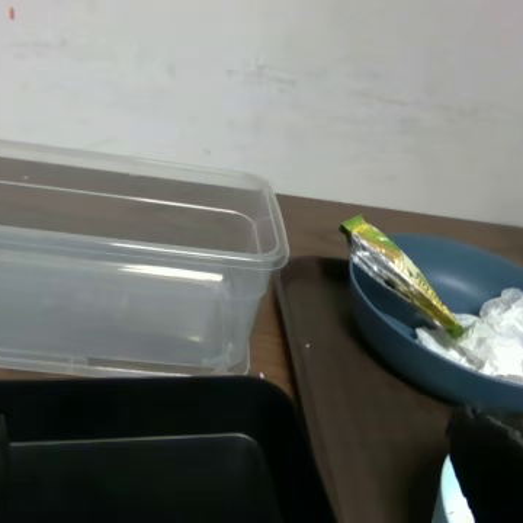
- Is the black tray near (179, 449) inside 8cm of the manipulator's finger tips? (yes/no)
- no
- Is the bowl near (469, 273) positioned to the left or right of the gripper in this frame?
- Should be right.
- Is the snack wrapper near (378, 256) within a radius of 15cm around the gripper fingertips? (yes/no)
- no
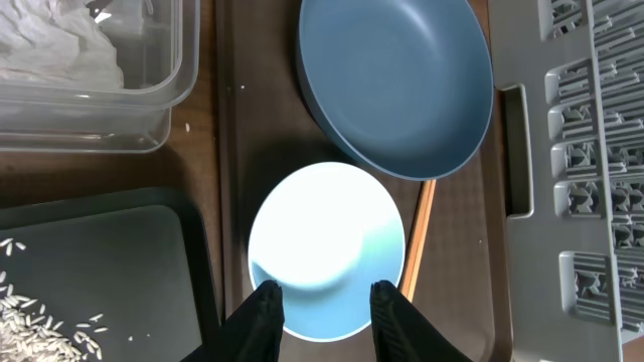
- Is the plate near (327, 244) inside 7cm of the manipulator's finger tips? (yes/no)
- no
